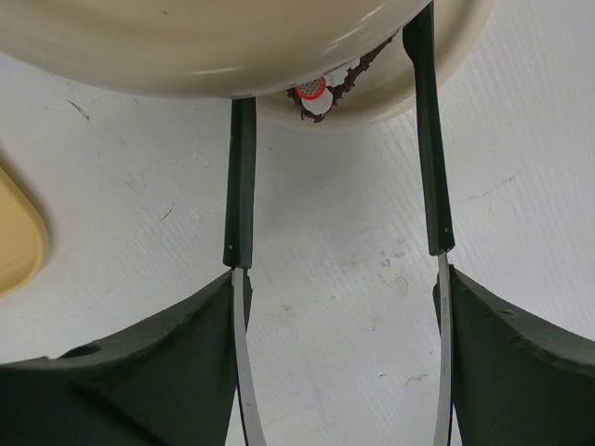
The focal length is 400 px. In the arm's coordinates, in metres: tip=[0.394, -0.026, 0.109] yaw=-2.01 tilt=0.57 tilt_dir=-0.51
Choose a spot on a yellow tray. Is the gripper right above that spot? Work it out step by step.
Yellow tray: pixel (0, 236)
Going straight down, the gripper lands at: (338, 209)
Gap right in the picture ~ -0.194 m
Gap up in the picture ~ -0.012 m
Picture right, in the arm's axes = (cos(yaw), sin(yaw)) = (cos(-2.01), sin(-2.01)) = (-0.425, -0.905)
Picture up, in the arm's axes = (-sin(yaw), cos(yaw)) = (0.905, -0.425)
Move = gap right * picture right + gap up * picture up = -0.194 * (-0.425, -0.905) + (-0.012) * (0.905, -0.425) = (0.072, 0.181) m
Target = tip + move = (0.394, -0.026) + (0.072, 0.181) = (0.466, 0.155) m
Length of the move = sqrt(0.072**2 + 0.181**2) = 0.195 m
Lined up (within 0.02 m)? 0.195 >= 0.02, so no
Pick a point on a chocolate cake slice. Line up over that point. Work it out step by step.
Chocolate cake slice: pixel (334, 93)
Going straight down, the gripper lands at: (338, 209)
Gap right in the picture ~ -0.002 m
Gap up in the picture ~ 0.064 m
Picture right, in the arm's axes = (cos(yaw), sin(yaw)) = (cos(-2.01), sin(-2.01)) = (-0.425, -0.905)
Picture up, in the arm's axes = (-sin(yaw), cos(yaw)) = (0.905, -0.425)
Move = gap right * picture right + gap up * picture up = -0.002 * (-0.425, -0.905) + 0.064 * (0.905, -0.425) = (0.059, -0.025) m
Target = tip + move = (0.394, -0.026) + (0.059, -0.025) = (0.453, -0.051) m
Length of the move = sqrt(0.059**2 + (-0.025)**2) = 0.064 m
Lined up to begin with (within 0.02 m)? 0.064 >= 0.02, so no
